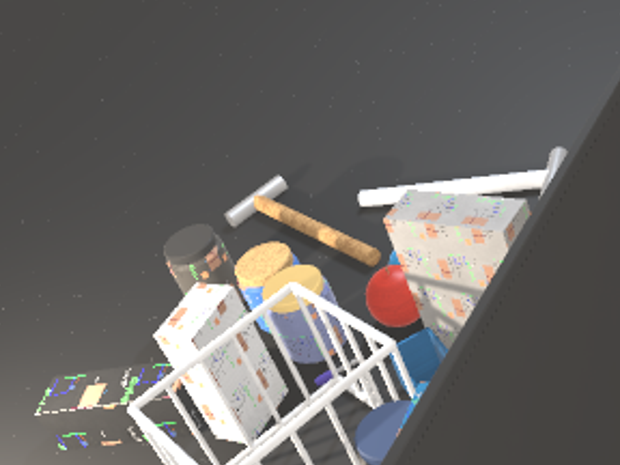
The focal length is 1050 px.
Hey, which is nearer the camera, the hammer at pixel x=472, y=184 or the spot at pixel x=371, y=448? the spot at pixel x=371, y=448
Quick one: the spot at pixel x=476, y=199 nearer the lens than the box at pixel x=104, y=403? yep
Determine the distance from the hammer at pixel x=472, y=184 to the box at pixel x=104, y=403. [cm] 61cm
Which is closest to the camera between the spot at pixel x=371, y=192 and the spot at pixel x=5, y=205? the spot at pixel x=371, y=192
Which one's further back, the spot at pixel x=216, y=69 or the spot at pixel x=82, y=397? the spot at pixel x=216, y=69
